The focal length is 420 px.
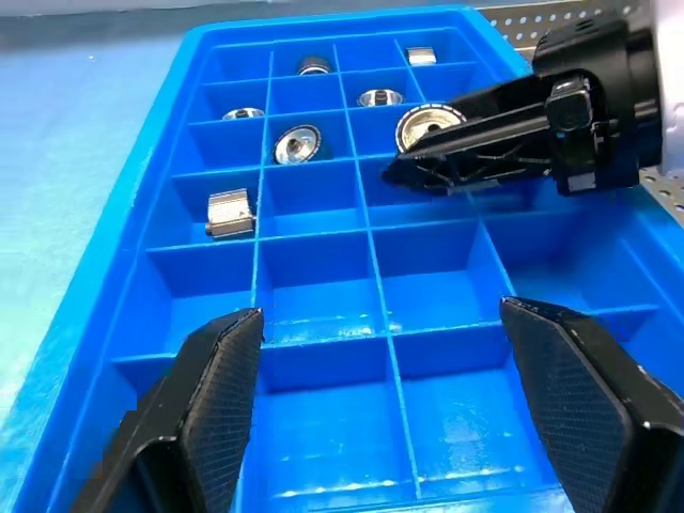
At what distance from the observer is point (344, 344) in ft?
0.518

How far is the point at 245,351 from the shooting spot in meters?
0.091

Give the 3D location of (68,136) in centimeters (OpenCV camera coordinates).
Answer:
(-22.3, -10.2, 34.0)

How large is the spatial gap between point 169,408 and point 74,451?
8.2 cm

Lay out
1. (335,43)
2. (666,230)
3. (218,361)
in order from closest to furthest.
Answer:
(218,361)
(666,230)
(335,43)

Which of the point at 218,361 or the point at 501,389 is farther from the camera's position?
the point at 501,389

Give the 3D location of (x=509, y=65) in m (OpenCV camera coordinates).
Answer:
(0.100, -0.116, 0.249)

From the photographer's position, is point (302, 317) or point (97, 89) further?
point (97, 89)

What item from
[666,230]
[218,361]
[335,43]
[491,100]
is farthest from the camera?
[335,43]

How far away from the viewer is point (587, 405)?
0.226ft

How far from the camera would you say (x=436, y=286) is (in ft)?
0.692

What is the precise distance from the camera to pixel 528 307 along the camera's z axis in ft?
0.308

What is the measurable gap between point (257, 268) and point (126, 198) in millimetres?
64

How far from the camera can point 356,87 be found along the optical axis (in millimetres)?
287

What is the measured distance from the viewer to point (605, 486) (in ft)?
0.214

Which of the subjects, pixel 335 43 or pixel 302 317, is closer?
pixel 302 317

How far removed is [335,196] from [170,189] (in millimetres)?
88

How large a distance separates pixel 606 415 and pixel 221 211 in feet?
0.607

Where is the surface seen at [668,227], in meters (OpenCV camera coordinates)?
(0.124, -0.013, 0.158)

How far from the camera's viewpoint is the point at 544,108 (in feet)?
0.516

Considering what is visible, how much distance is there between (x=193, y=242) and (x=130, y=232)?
0.061 m

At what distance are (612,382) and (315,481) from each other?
124 millimetres

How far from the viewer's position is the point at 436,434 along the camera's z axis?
166 millimetres
